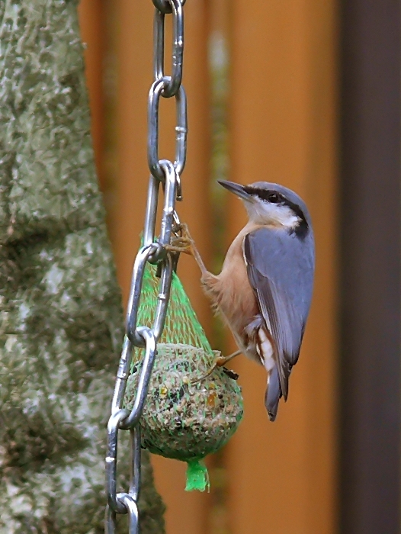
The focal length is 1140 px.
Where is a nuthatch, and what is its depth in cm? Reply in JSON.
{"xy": [267, 281], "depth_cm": 66.7}
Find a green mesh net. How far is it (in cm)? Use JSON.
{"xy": [178, 389], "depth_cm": 56.8}
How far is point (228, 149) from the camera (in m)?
0.787
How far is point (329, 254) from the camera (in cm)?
77.2
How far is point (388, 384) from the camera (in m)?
0.748
